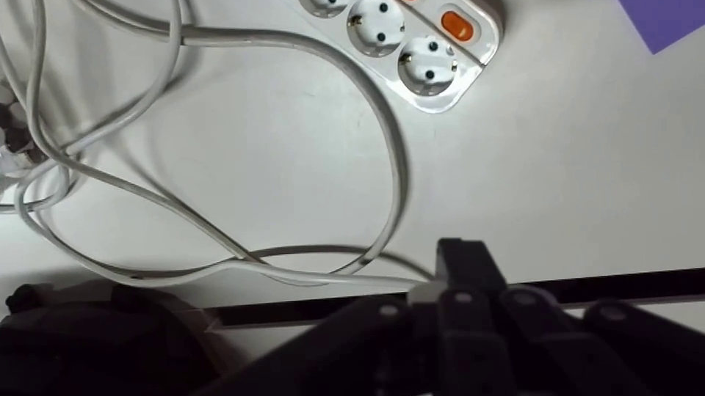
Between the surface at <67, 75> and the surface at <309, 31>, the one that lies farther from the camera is the surface at <67, 75>.
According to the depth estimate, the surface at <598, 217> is 40.4 centimetres from the camera.
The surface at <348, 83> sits 41.7 centimetres from the camera.
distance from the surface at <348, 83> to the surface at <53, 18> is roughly 26.2 centimetres
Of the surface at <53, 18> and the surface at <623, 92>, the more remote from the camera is the surface at <53, 18>.
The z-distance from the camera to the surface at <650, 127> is 36.6 centimetres.
